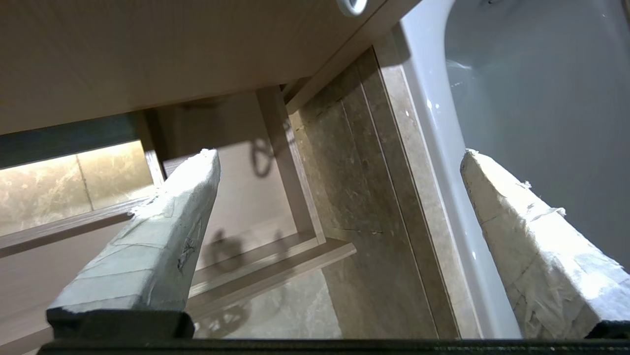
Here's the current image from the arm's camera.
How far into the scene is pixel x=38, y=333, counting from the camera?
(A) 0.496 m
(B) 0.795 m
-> A
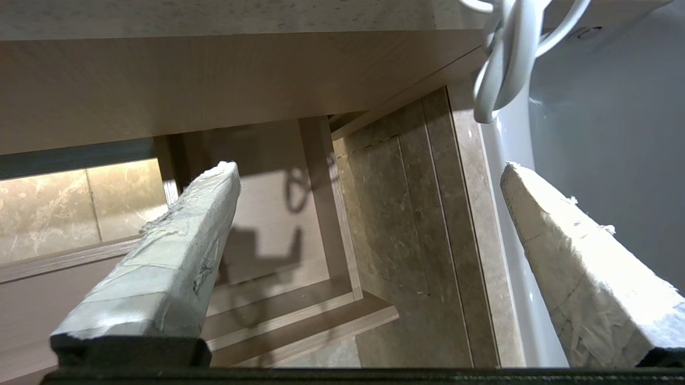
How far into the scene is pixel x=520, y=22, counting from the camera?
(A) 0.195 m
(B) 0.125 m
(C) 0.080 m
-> C
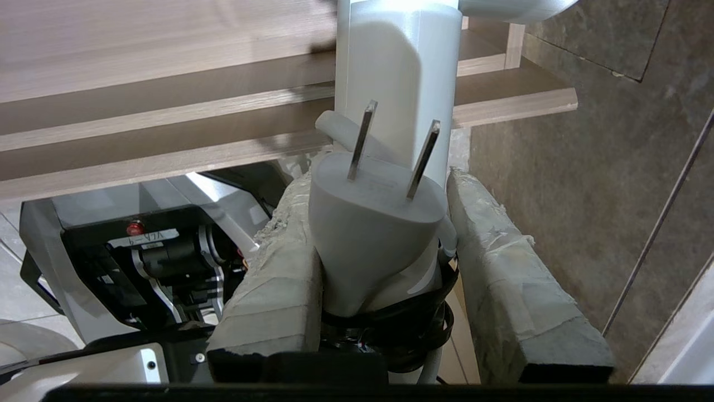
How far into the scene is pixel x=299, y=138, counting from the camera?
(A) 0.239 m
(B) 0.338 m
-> B
